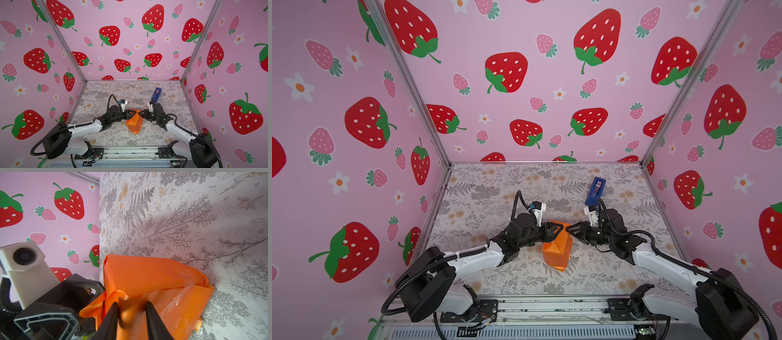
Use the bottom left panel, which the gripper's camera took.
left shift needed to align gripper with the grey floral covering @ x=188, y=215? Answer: Nope.
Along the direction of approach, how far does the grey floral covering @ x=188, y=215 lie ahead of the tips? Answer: 116 mm.
